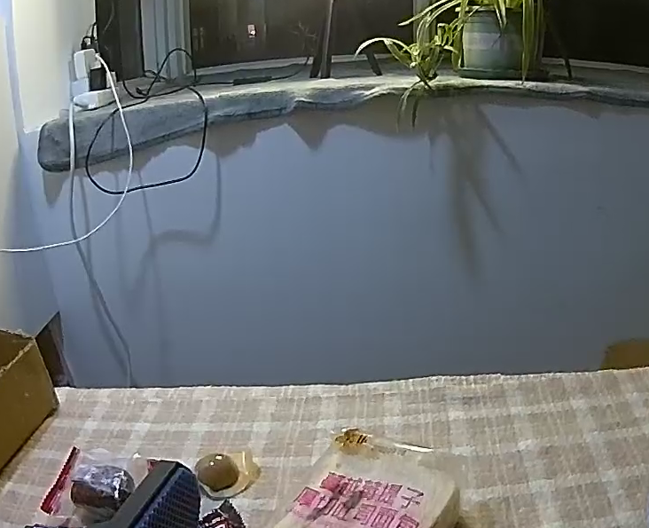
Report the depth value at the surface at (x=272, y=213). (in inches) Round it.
About 32 inches.
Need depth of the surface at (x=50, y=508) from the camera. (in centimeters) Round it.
30 centimeters from the camera.
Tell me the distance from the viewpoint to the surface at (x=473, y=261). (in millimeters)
The depth is 814 millimeters.
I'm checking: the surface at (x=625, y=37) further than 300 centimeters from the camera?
no
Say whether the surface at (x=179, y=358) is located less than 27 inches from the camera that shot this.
no
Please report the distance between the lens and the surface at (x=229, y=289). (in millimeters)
It's roughly 865 millimeters from the lens.
